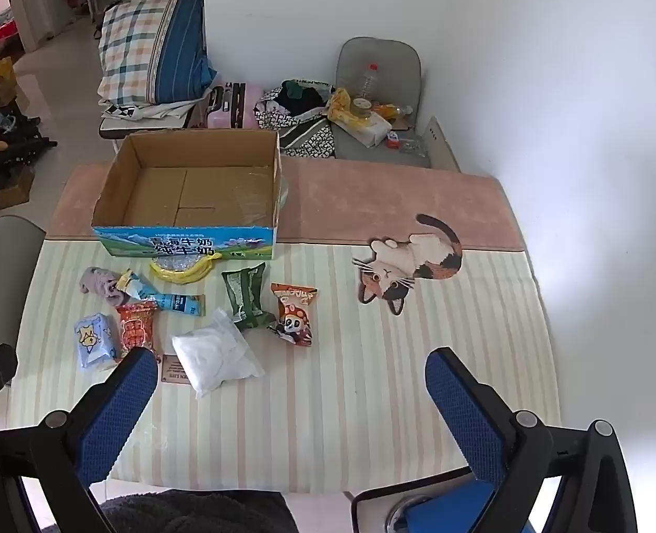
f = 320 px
From the viewpoint of this shot, is pixel (111,185) under 20cm away? no
Checking: how far is pixel (385,357) from my camera right now in cm? 57.8cm
Check: pixel (452,137) nearer than 300cm to camera? yes
how far apart pixel (111,185) and pixel (452,137)
I need it in cm. 116.8cm
Is pixel (282,162) more in the foreground than pixel (299,131)? yes
